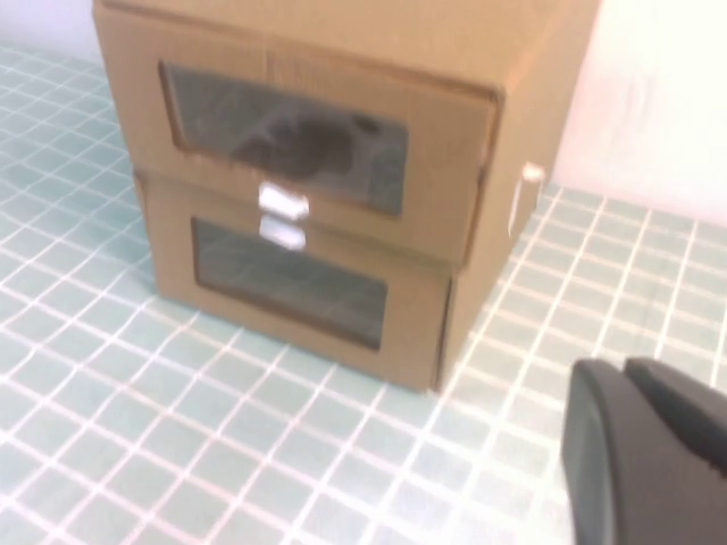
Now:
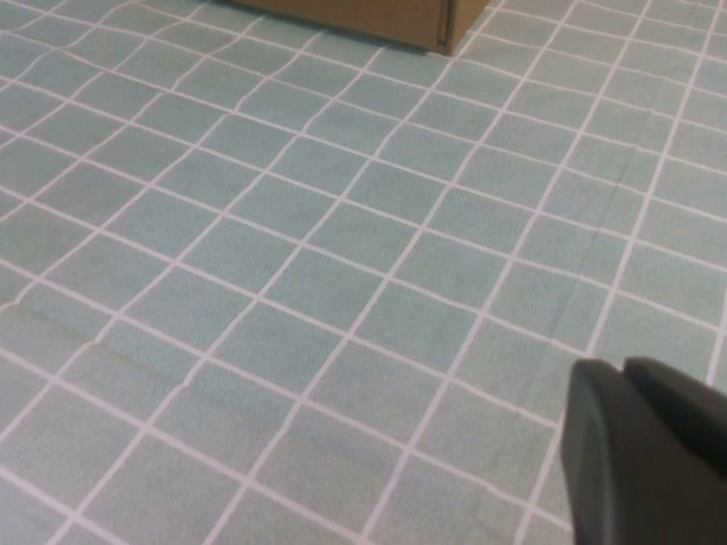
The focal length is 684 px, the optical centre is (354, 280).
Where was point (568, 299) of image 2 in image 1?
out of view
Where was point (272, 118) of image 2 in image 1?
[297, 469]
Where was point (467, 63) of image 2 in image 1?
[453, 402]
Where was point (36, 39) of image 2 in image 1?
[105, 373]
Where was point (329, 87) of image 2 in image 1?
[342, 432]
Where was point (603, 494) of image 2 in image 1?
on the gripper
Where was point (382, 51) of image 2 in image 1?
[386, 388]
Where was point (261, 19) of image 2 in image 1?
[287, 350]
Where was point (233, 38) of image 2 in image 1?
[264, 371]
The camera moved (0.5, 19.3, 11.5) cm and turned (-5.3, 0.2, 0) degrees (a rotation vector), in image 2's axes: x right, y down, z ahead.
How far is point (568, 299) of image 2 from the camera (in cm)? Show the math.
In image 1: out of view, so can't triangulate
Depth ≈ 31.9 cm
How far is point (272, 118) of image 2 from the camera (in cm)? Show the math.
In image 1: (297, 469)
Lens distortion: small
Without the rotation = (297, 469) rotated by (5.3, -0.2, 0) degrees = (296, 402)
Parallax in y = 402 - 118 = 284 px
Pixels from centre = 402 - 280 = 122 px
Depth = (focal length * move down - pixels from centre * move ahead) / parallax = (684 * 19.3 - 122 * 11.5) / 284 = (13201.2 - 1403) / 284 = 11798.2 / 284 = 41.5 cm
